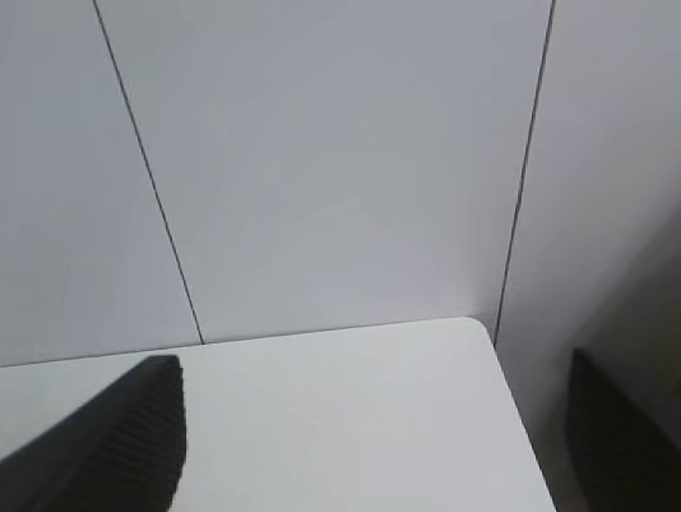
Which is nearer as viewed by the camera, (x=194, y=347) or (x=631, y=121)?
(x=631, y=121)

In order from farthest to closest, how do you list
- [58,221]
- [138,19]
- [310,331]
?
[310,331] → [58,221] → [138,19]

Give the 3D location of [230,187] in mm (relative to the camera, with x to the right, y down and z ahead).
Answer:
(-105, -66, 628)

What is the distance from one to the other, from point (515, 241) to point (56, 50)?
0.477 meters

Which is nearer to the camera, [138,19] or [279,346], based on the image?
[138,19]

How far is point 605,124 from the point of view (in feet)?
2.009

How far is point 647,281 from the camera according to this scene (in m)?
0.764

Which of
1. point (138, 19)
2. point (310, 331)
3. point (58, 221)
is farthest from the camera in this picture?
point (310, 331)

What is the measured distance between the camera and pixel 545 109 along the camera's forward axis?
0.594 metres

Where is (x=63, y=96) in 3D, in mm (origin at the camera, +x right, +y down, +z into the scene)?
(-232, -134, 558)

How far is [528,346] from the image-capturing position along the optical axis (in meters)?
0.826

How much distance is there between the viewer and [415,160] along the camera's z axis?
62.1cm

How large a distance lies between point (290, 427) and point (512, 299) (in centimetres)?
29.3

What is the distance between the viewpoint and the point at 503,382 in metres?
0.765

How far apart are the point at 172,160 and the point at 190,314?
206 mm

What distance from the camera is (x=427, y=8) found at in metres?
0.521

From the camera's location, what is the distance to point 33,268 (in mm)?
680

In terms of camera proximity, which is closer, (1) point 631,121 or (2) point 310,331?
(1) point 631,121

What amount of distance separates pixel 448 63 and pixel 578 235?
0.880ft

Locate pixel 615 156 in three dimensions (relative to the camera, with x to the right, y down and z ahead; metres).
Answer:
(0.272, -0.099, 0.639)

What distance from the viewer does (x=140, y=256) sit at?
68.0 cm

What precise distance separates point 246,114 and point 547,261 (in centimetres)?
37.4

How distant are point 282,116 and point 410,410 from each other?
0.360 m
